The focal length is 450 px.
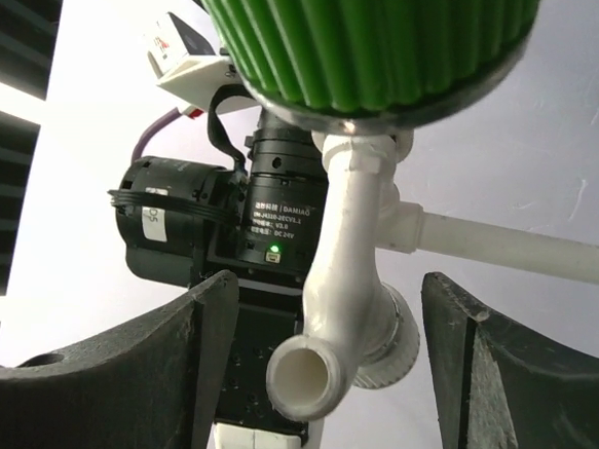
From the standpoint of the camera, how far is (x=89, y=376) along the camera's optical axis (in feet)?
0.228

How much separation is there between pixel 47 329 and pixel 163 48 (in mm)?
622

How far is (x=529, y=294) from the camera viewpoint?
551mm

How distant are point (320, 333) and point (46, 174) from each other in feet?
2.495

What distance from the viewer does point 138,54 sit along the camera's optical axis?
73.0cm

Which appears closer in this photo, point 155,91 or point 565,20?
point 565,20

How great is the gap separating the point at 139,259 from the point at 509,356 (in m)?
0.231

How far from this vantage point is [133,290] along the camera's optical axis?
0.711m

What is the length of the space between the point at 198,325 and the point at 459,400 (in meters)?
0.065

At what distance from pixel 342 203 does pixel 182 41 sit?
186 mm

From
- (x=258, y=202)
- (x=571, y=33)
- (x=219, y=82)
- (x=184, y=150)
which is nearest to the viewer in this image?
(x=258, y=202)

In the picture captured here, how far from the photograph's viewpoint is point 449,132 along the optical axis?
0.585m

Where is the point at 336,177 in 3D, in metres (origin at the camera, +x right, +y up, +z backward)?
(0.013, 0.016, -0.148)

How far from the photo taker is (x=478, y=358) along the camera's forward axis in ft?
0.274

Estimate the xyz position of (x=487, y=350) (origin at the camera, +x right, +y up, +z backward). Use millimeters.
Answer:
(35, -23, -79)

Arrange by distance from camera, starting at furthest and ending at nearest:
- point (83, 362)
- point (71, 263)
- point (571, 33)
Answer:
point (71, 263)
point (571, 33)
point (83, 362)

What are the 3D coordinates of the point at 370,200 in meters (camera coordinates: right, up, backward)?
(0.023, 0.008, -0.142)

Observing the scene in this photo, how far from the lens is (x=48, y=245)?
2.462 ft

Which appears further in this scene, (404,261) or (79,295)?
(79,295)

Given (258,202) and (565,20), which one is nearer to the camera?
(258,202)

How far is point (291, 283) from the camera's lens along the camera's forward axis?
23.9 centimetres

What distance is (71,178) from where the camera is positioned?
74.8 centimetres

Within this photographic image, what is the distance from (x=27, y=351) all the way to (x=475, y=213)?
2.348 ft
